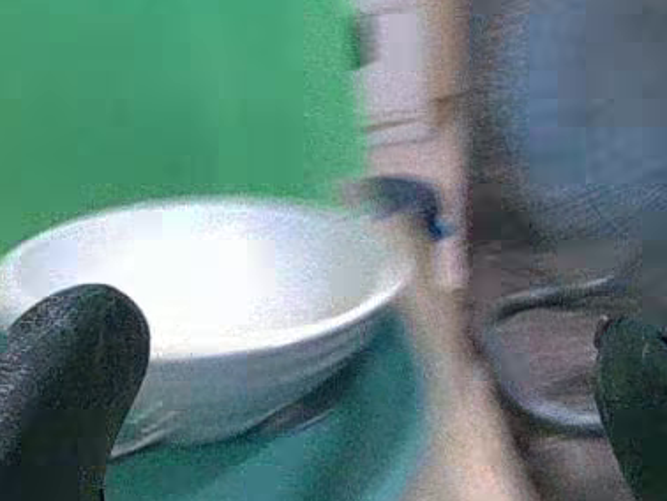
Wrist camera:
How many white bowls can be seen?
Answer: There is one white bowl.
I want to know how far the spot at pixel (475, 464) is from the camera. A rough figure will do.
Answer: 255 millimeters
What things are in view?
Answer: In view are a white bowl, a green surface, two dark gripper fingers, a small dark blue object and a blurry background with a curved thin shape.
what is distance of the bowl @ (193, 299) to the camera
A rough figure will do.
Answer: 303 millimeters
i need the depth for the spot at pixel (189, 494)
A rough figure will do.
Answer: 246 millimeters
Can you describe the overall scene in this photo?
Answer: A white bowl rests on or just above a green surface, with a dark gripper finger in front of it and another at the right edge. Beyond the edge of the green surface, the background is blurry, with pinkish and brown tones, a curved thin shape and a grey-blue area. The whole picture is grainy and lacks sharp detail.
Which is farther away in this picture, the spot at pixel (313, 489) or the spot at pixel (662, 59)?
Answer: the spot at pixel (662, 59)
